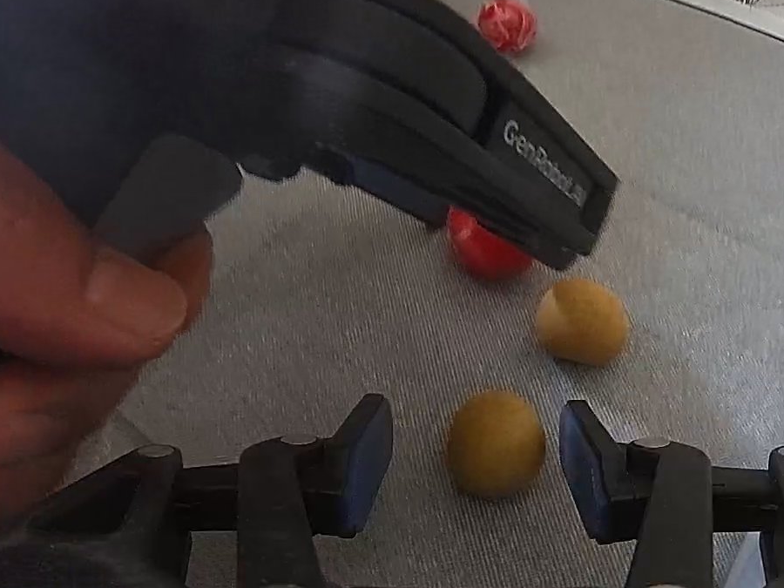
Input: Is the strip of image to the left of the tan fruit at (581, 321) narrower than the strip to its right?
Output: no
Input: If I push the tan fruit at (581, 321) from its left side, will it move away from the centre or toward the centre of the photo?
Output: away from the centre
